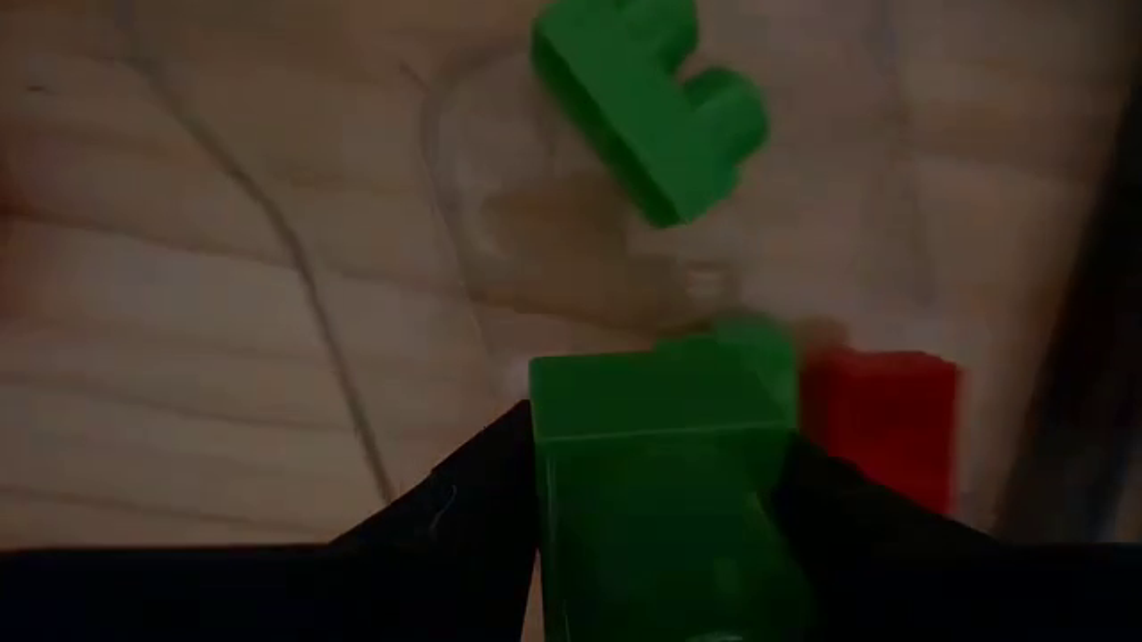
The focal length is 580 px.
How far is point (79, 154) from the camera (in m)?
0.180
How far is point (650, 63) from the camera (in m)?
0.146
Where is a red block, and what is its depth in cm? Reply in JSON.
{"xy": [878, 395], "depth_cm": 15.3}
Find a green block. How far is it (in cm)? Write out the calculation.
Pixel: (664, 436)
Endpoints: (541, 499), (771, 485)
Apparent size = √((771 - 541)² + (499 - 485)²) = 230 px
Physical size ≈ 3.2 cm
Distance from the camera = focal length · physical size / apparent size = 580 · 3.2 / 230 = 8.1 cm
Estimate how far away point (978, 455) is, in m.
0.200
